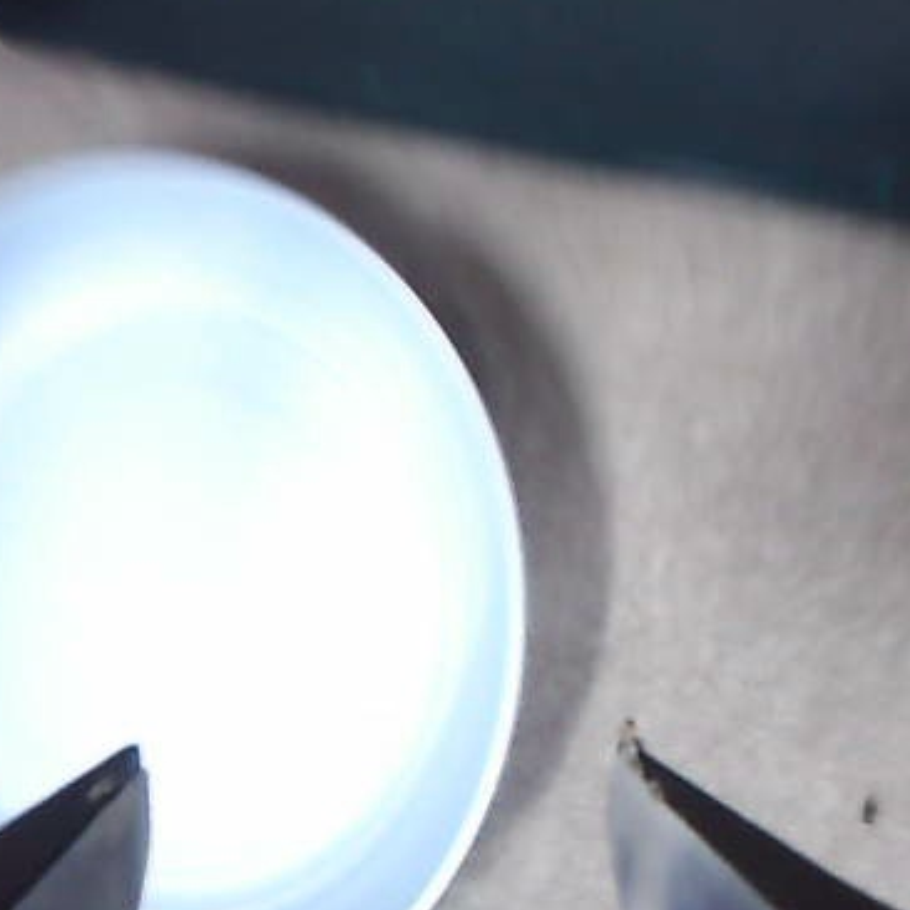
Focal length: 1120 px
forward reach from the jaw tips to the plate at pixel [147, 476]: 6.0 in
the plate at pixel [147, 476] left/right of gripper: Left
